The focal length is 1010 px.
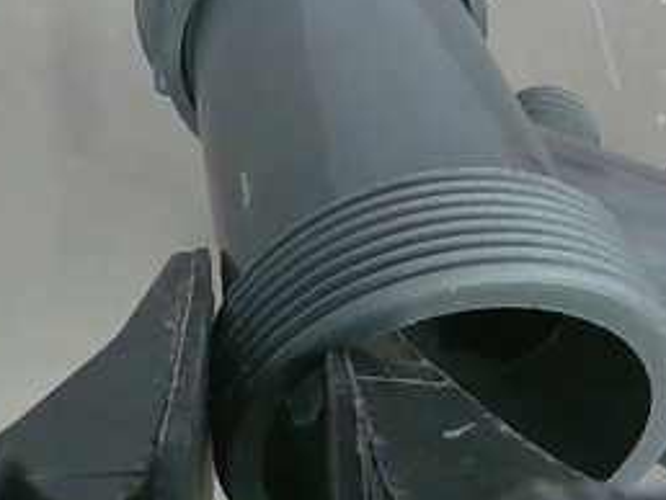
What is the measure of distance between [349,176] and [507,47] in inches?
10.01

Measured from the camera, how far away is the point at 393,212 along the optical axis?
0.373 ft

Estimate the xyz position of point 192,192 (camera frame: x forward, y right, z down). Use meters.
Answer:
(0.310, -0.044, -0.018)

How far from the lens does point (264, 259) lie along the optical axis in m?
0.12

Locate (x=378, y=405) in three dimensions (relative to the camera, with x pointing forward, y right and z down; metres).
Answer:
(0.092, 0.004, 0.014)

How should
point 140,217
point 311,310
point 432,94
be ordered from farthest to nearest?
1. point 140,217
2. point 432,94
3. point 311,310

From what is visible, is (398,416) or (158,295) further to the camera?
(158,295)

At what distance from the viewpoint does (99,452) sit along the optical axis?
3.17 inches

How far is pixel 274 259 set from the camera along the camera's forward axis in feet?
0.38

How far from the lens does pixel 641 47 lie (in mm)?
387

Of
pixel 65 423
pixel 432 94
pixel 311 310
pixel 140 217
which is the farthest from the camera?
pixel 140 217

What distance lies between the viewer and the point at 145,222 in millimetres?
304

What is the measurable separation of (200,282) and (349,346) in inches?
1.20

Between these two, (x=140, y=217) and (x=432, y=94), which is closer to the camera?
(x=432, y=94)

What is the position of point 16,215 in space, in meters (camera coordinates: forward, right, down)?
(0.288, -0.092, -0.010)

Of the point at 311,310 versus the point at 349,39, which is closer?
the point at 311,310

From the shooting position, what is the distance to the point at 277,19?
5.93 inches

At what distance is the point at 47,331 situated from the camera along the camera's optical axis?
0.950ft

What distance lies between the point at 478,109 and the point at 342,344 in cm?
4.3

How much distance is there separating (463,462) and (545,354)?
0.225 ft

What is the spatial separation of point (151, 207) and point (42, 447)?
8.99 inches

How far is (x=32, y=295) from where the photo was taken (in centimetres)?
28.9

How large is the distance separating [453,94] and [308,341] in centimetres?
4.6
